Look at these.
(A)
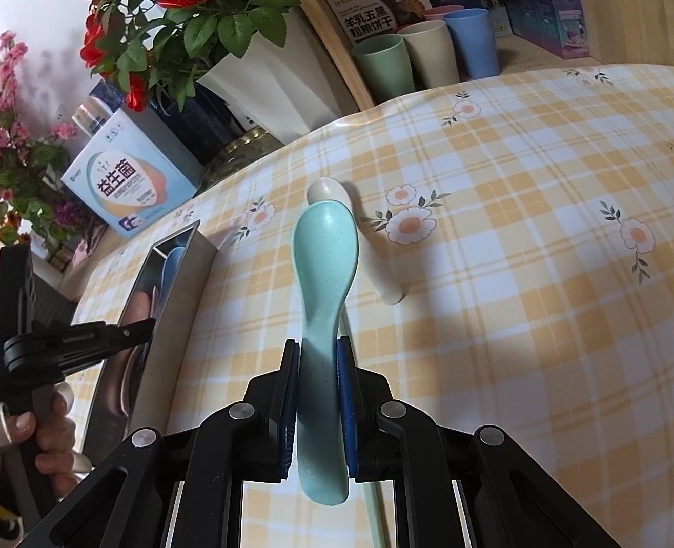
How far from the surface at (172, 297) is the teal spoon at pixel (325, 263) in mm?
187 millimetres
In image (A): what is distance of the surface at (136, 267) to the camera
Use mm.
444 millimetres
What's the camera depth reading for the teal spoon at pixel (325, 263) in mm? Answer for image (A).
151 millimetres
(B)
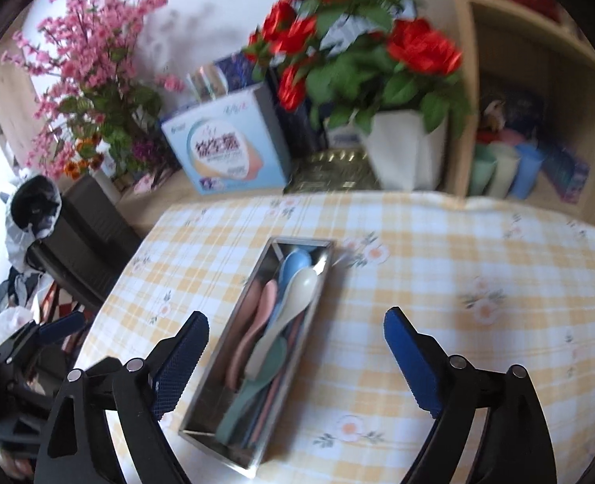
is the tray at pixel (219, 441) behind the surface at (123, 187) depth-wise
no
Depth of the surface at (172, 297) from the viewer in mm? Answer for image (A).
265 millimetres
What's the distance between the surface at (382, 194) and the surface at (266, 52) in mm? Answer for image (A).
217 millimetres
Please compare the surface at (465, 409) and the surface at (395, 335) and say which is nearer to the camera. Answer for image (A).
the surface at (465, 409)
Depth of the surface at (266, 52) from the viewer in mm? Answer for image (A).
291 millimetres
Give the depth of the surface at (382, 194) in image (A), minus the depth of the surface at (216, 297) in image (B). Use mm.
-73 millimetres
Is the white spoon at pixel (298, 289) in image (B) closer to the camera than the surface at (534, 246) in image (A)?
no
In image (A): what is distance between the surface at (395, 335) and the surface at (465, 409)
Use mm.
65 millimetres
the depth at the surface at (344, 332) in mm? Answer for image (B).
266 millimetres
